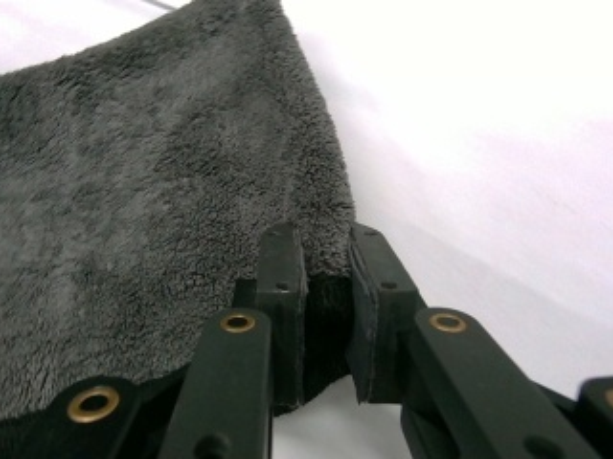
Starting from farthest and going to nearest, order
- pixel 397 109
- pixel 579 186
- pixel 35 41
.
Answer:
1. pixel 35 41
2. pixel 397 109
3. pixel 579 186

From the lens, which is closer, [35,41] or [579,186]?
[579,186]

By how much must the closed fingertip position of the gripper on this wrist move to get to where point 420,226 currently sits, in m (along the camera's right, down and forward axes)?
(0.034, -0.009, 0.022)

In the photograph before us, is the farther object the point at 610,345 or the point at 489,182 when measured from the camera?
the point at 489,182

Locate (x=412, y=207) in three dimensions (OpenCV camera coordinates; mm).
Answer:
(35, -7, 139)

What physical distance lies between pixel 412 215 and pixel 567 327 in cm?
5.2

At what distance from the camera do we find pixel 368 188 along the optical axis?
14.5cm

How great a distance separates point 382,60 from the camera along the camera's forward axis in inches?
6.93

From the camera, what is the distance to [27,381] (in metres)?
0.092

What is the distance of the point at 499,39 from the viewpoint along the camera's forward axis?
170 millimetres

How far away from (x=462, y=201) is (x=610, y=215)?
0.040 m

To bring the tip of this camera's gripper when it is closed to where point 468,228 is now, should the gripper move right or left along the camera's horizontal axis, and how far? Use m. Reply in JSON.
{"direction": "right", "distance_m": 0.048}

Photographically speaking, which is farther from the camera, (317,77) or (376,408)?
(317,77)

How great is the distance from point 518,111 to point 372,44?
0.067 metres

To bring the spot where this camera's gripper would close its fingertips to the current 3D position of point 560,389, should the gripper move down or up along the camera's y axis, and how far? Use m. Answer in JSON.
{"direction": "down", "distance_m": 0.031}

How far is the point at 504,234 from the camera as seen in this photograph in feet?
0.423

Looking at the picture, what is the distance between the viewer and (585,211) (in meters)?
0.128

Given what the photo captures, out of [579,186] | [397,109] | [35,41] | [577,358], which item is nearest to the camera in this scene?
[577,358]

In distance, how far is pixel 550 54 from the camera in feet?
0.530

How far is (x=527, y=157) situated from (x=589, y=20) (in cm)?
7.3

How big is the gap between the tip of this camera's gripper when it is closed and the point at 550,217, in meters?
0.074

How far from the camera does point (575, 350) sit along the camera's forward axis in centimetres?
11.0

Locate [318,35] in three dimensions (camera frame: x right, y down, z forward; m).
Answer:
(0.005, -0.089, 0.191)

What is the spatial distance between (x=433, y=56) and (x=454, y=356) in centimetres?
14.4

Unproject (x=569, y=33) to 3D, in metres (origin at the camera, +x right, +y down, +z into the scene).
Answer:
(0.101, -0.076, 0.165)

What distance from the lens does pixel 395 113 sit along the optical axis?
16.0 centimetres
